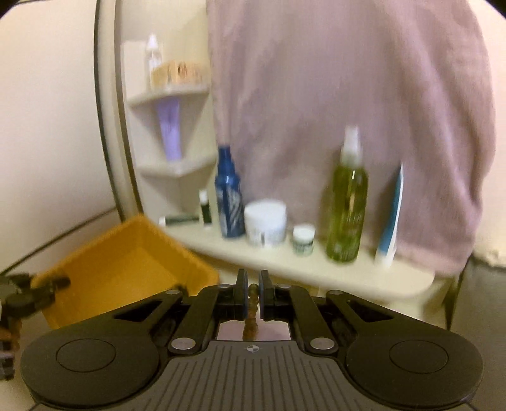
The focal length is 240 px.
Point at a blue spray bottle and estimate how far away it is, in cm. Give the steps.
Position in the image: (227, 181)
Edges: (222, 146), (234, 237)
Apparent size = sqrt((234 - 222)**2 + (237 - 146)**2) = 92 px
Real size ~ 14.9 cm
Depth = focal length * real size / apparent size = 240 * 14.9 / 92 = 38.9 cm
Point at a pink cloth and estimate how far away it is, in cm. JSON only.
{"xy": [299, 70], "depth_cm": 26.8}
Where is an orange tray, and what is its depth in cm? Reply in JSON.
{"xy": [134, 261], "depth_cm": 43.1}
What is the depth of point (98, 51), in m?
0.401
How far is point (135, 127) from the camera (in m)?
0.375
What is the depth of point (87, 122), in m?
0.452
